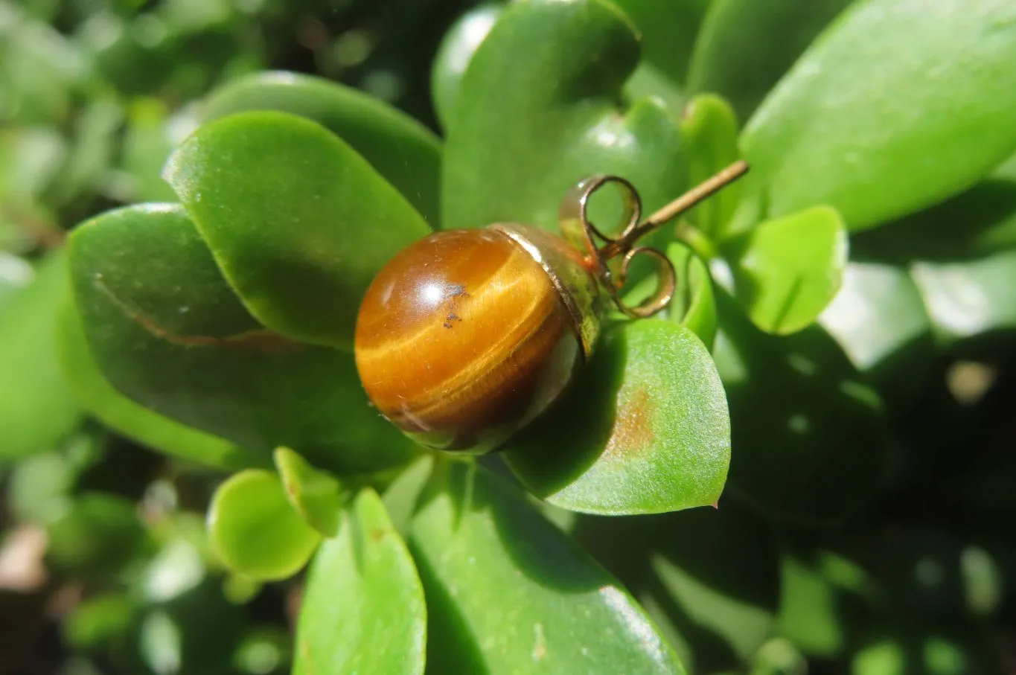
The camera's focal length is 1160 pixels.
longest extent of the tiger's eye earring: 1.7 cm
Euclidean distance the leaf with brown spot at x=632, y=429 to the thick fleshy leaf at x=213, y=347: 2.0 cm
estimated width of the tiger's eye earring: 0.8 cm
